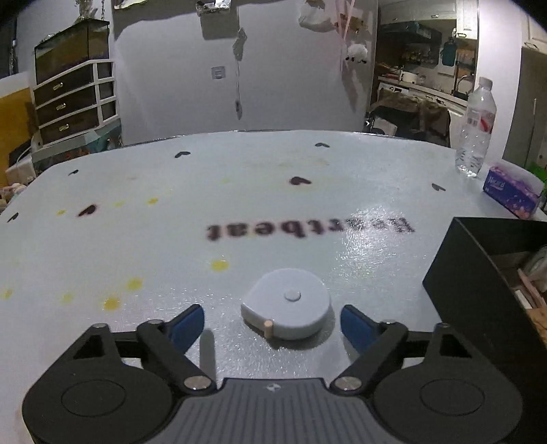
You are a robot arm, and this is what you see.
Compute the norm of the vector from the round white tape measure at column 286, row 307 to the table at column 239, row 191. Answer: roughly 185 mm
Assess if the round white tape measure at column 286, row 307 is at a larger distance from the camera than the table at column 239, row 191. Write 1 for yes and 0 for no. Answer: 0
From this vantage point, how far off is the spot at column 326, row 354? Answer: roughly 148 mm
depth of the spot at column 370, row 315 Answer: roughly 169 mm
